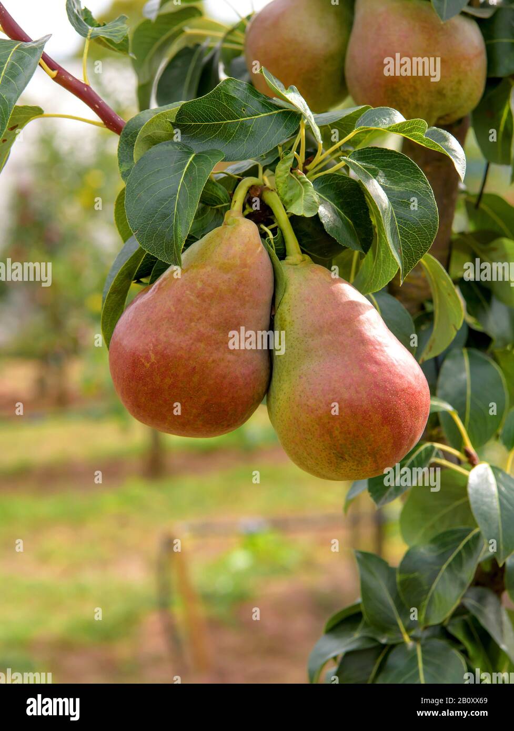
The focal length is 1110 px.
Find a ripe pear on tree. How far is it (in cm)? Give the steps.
Pixel: (339, 377)
Opposite edges: (269, 193), (374, 476)
Size in pixels = sqrt((374 - 269)^2 + (476 - 193)^2) = 302 px
Physical size: about 13.1 cm
Distance from the camera = focal length * physical size / size in pixels = 1110 * 13.1 / 302 = 48.1 cm
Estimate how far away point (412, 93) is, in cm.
63.2
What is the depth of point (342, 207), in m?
0.52
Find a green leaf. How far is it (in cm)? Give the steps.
Pixel: (397, 204)
Opposite edges: (373, 148), (420, 259)
Size in pixels = sqrt((420 - 373)^2 + (259 - 148)^2) = 121 px
Physical size: about 5.4 cm
Distance from the camera = focal length * physical size / size in pixels = 1110 * 5.4 / 121 = 49.5 cm
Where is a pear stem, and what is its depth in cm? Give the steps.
Pixel: (284, 226)
Opposite edges: (268, 189), (299, 262)
Size in pixels = sqrt((299 - 268)^2 + (262 - 189)^2) = 79 px
Physical size: about 3.6 cm
Distance from the camera = focal length * physical size / size in pixels = 1110 * 3.6 / 79 = 50.6 cm
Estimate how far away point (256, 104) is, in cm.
50.2
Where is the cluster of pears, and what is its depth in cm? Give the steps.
Pixel: (304, 386)
Opposite edges: (131, 303), (425, 419)
Size in pixels = sqrt((425 - 131)^2 + (419 - 303)^2) = 316 px
Physical size: about 13.8 cm
Distance from the camera = focal length * physical size / size in pixels = 1110 * 13.8 / 316 = 48.5 cm
